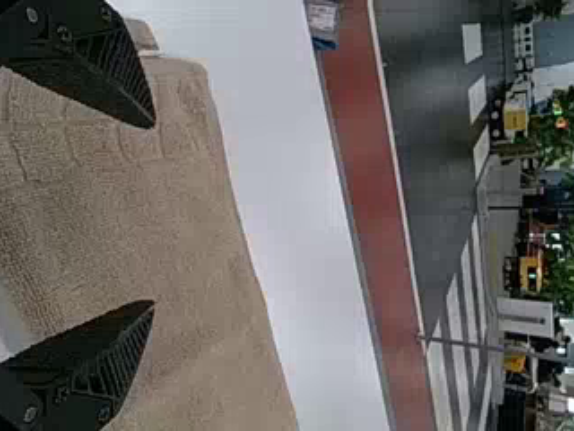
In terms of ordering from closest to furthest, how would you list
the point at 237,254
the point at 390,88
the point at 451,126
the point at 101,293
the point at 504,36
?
the point at 101,293 → the point at 237,254 → the point at 390,88 → the point at 451,126 → the point at 504,36

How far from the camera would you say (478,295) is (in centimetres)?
607.9

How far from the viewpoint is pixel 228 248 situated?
0.34m

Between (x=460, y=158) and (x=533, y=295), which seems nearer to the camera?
(x=460, y=158)

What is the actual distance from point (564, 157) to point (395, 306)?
6806mm

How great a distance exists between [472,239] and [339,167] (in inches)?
177.00

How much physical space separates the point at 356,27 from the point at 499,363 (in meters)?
7.51

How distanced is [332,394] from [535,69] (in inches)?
633.19

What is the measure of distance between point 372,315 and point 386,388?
651mm

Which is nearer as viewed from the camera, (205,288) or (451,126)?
(205,288)

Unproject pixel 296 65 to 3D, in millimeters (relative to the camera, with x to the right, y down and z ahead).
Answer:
(12, -171, 441)

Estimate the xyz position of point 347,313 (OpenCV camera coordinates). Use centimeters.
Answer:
(8.2, 13.4, 52.8)

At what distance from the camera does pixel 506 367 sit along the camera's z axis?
7.77 m

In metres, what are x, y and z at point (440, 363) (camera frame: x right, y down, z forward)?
(1.651, 1.594, 4.096)

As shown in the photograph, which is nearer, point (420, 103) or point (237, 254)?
point (237, 254)

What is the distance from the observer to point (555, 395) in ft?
26.11

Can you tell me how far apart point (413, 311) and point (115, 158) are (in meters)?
3.46

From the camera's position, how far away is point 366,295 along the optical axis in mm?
2546

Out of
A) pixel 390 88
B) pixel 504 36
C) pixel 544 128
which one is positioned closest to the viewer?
pixel 390 88

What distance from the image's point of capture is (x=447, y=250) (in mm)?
4515

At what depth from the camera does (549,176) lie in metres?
8.60

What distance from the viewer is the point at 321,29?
1893 millimetres

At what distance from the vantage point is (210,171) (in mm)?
328
